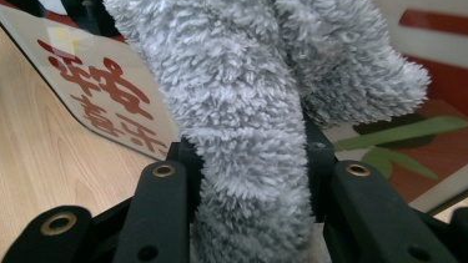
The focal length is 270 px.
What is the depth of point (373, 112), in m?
0.085
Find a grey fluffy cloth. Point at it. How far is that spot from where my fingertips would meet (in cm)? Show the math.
Where the fingertips would meet: pixel (243, 133), depth ≈ 11.2 cm
Grey fluffy cloth: pixel (258, 38), depth ≈ 7.1 cm
Ahead = object depth - fingertip depth = 7.1 - 11.2 = -4.1 cm
Right of the fingertips ≈ 0.1 cm
Down from the fingertips ≈ -2.8 cm
Straight-line distance = sqrt(ahead^2 + right^2 + down^2) = sqrt((-4.1)^2 + 0.1^2 + (-2.8)^2) = 5.0 cm
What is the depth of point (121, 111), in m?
0.221
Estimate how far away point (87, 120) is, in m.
0.274
